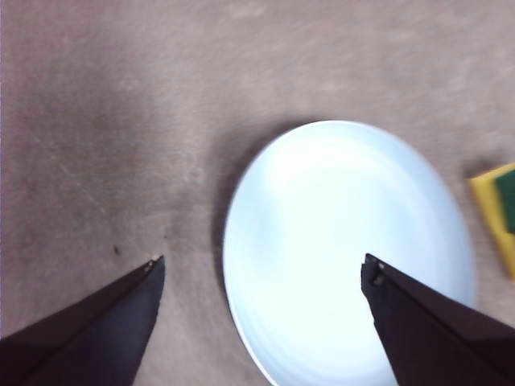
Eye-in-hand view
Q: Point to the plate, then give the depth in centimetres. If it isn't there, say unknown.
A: <346, 242>, 27 centimeters
